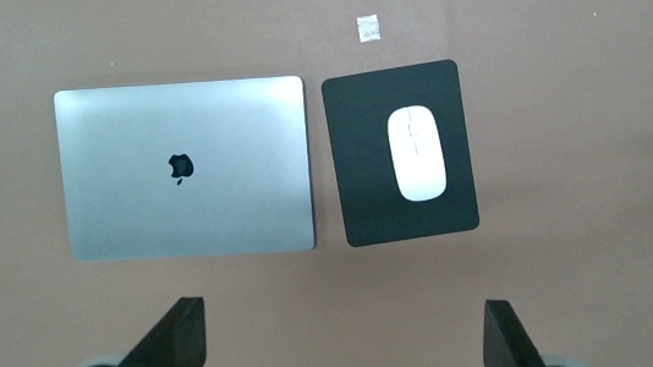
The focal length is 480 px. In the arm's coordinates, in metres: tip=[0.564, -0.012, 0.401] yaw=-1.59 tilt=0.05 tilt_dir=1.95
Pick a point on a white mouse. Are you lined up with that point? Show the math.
White mouse: at (413, 137)
Where the gripper would land: (381, 146)
Offset right in the picture ≈ 0.039 m
Offset up in the picture ≈ 0.011 m
Picture right, in the arm's axes = (cos(yaw), sin(yaw)) = (cos(-1.59), sin(-1.59)) = (-0.019, -1.000)
Picture up, in the arm's axes = (-sin(yaw), cos(yaw)) = (1.000, -0.019)
Move = offset right · picture right + offset up · picture up = 0.039 · (-0.019, -1.000) + 0.011 · (1.000, -0.019) = (0.010, -0.039) m
Goal = tip + move = (0.564, -0.012) + (0.010, -0.039) = (0.574, -0.051) m
Distance to move = √(0.010² + (-0.039)²) = 0.040 m
Lined up (within 0.02 m)? 0.040 ≥ 0.02, so no
